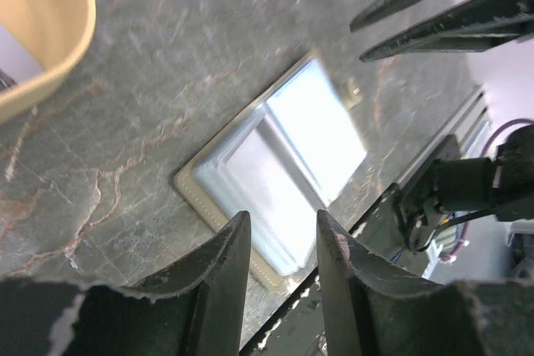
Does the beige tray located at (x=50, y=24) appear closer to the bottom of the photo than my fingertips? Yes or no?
no

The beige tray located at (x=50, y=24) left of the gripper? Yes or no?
yes

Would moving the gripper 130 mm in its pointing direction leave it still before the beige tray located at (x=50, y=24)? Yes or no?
no

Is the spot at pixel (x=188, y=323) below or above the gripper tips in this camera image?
below

